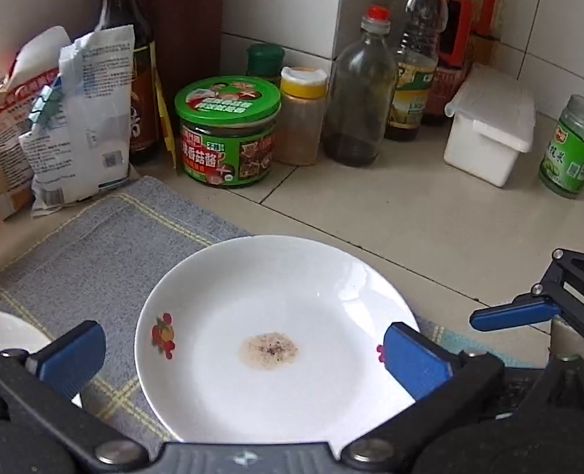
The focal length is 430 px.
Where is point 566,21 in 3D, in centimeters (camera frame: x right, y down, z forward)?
(52.3, -38.7, 60.4)

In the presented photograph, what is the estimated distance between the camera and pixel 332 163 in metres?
0.475

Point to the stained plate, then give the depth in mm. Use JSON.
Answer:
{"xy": [278, 337], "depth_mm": 293}

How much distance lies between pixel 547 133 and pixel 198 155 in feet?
2.032

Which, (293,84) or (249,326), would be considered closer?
(249,326)

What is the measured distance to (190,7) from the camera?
39.6cm

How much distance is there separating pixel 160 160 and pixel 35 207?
0.143 meters

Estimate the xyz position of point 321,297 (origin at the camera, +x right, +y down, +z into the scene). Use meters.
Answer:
(0.022, 0.044, 0.315)

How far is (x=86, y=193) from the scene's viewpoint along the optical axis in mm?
367

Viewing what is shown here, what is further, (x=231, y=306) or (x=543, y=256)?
(x=543, y=256)

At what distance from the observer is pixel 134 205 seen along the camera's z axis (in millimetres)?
370

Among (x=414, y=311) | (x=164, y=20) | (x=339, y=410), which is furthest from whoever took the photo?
(x=164, y=20)

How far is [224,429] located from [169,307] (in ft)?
0.293

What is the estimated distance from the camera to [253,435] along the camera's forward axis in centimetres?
23.4

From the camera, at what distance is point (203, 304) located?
0.970 feet

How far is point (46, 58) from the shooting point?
331 mm

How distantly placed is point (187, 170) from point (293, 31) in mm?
195

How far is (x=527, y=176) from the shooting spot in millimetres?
524
